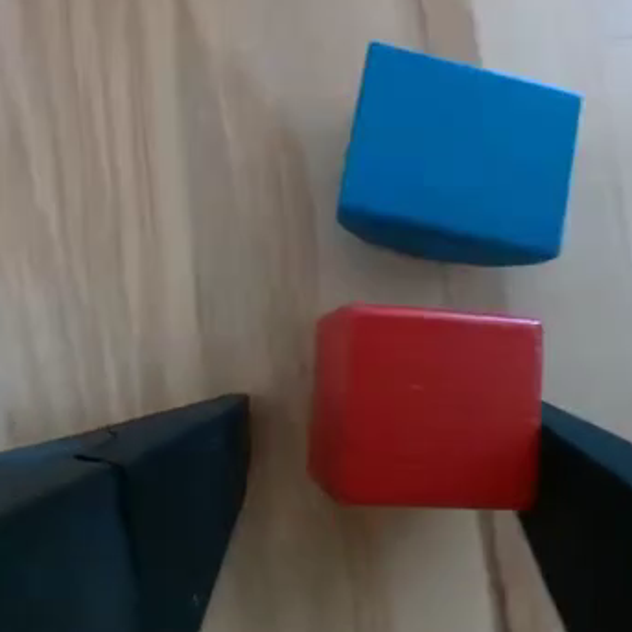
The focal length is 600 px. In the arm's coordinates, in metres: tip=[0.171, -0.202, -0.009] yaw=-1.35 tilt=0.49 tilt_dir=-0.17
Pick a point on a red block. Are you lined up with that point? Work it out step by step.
Red block: pixel (426, 373)
Going straight down, the gripper lands at: (367, 422)
Error right in the picture ≈ 0.001 m
Error up in the picture ≈ 0.009 m
Picture right, in the arm's axes = (cos(yaw), sin(yaw)) = (cos(-1.35), sin(-1.35)) = (0.219, -0.976)
Picture up, in the arm's axes = (-sin(yaw), cos(yaw)) = (0.976, 0.219)
Move = error right × picture right + error up × picture up = 0.001 × (0.219, -0.976) + 0.009 × (0.976, 0.219) = (0.009, 0.001) m
Goal = tip + move = (0.171, -0.202) + (0.009, 0.001) = (0.180, -0.201) m
Distance to move = √(0.009² + 0.001²) = 0.009 m
Lined up (within 0.02 m)? 0.009 < 0.02, so yes
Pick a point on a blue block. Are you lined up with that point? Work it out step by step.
Blue block: pixel (463, 129)
Going straight down, the gripper lands at: (367, 422)
Error right in the picture ≈ 0.012 m
Error up in the picture ≈ 0.050 m
Picture right, in the arm's axes = (cos(yaw), sin(yaw)) = (cos(-1.35), sin(-1.35)) = (0.219, -0.976)
Picture up, in the arm's axes = (-sin(yaw), cos(yaw)) = (0.976, 0.219)
Move = error right × picture right + error up × picture up = 0.012 × (0.219, -0.976) + 0.050 × (0.976, 0.219) = (0.051, -0.001) m
Goal = tip + move = (0.171, -0.202) + (0.051, -0.001) = (0.222, -0.203) m
Distance to move = √(0.051² + (-0.001)²) = 0.051 m
Lined up (within 0.02 m)? 0.051 ≥ 0.02, so no
